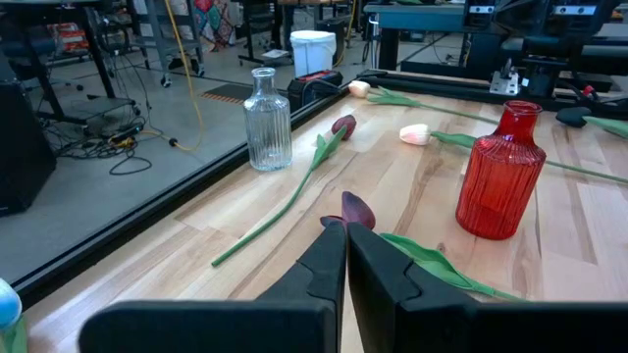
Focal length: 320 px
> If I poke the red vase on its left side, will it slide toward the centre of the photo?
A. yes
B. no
B. no
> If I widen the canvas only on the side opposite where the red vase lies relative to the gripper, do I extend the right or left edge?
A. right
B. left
B. left
